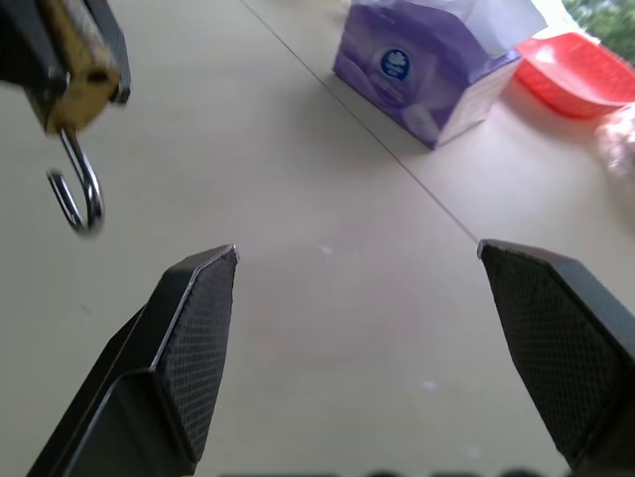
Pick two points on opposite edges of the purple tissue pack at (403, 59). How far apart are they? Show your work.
Physical size ~ 14.0 cm
Opposite edges: (345, 26), (490, 108)
Size in the image = sqrt((490 - 345)**2 + (108 - 26)**2) = 167 px
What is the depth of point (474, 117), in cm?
32.9
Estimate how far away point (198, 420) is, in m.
0.069
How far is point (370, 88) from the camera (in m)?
0.323
